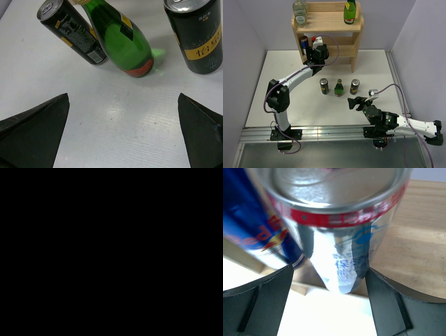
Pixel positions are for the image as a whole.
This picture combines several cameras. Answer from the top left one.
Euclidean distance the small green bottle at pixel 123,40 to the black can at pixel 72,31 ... 10.6 cm
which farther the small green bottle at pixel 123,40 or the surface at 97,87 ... The surface at 97,87
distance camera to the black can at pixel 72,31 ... 32.5 cm
